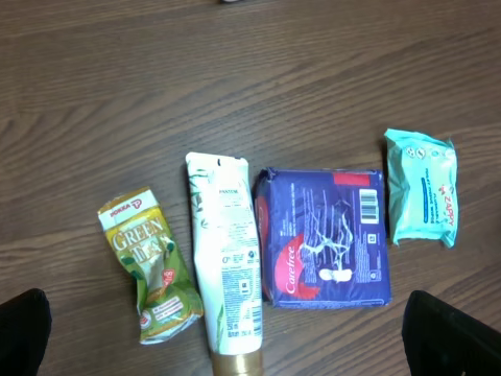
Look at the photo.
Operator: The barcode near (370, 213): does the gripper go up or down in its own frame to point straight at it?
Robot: down
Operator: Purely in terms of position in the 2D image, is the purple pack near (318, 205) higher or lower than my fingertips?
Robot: higher
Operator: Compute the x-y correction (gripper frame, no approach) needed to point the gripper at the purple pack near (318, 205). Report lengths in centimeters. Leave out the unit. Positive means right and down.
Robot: [9.0, 7.9]
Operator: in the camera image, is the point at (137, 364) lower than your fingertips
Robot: yep
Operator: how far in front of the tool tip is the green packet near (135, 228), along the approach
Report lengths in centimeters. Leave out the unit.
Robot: 18.4
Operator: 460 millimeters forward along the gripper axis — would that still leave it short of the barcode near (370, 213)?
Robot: nope
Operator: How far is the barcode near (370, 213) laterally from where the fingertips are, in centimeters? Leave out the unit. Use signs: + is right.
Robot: 14.0
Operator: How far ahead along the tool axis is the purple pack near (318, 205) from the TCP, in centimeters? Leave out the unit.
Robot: 20.4
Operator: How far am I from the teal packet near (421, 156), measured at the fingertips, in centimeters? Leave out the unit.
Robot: 35.8
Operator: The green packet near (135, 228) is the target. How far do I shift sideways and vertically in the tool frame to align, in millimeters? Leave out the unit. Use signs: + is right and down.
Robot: [-76, 91]
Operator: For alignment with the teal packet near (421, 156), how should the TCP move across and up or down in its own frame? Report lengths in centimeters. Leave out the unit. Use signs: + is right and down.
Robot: [21.9, 5.8]
